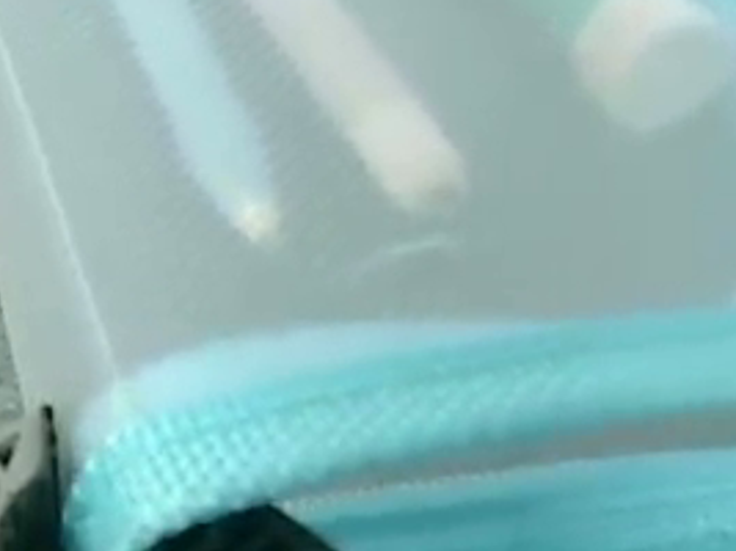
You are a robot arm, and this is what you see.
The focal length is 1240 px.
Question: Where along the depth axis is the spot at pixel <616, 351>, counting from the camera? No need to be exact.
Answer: around 0.13 m

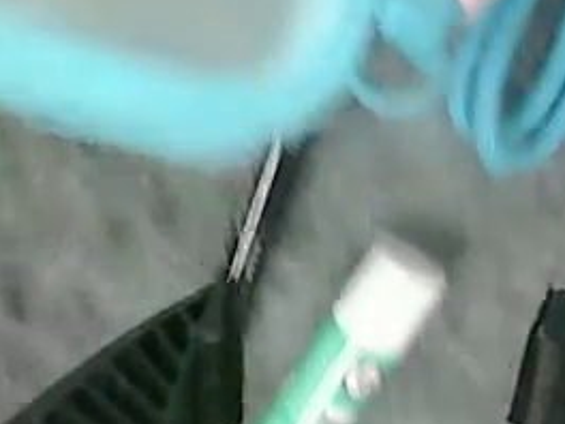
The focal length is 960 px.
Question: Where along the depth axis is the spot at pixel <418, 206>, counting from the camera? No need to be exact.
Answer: around 0.23 m

